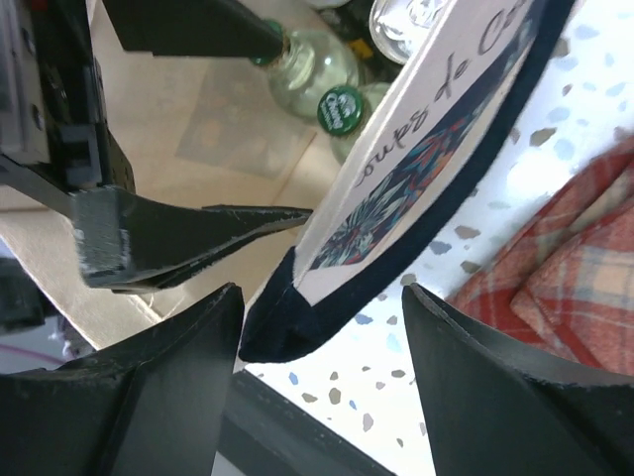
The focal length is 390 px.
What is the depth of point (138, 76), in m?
0.226
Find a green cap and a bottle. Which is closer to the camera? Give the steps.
Green cap: at (340, 111), depth ≈ 20.5 cm
Bottle: at (313, 61), depth ≈ 24.8 cm
Compare the depths: 20.5 < 24.8
Closer: green cap
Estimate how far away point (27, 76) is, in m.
0.094
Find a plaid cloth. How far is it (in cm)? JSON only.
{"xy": [556, 290], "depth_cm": 27.9}
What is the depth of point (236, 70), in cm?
28.5
